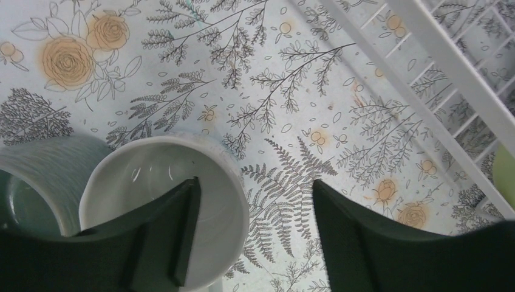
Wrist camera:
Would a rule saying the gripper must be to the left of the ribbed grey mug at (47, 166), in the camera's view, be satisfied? no
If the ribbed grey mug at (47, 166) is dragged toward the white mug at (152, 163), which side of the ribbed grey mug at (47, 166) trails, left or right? left
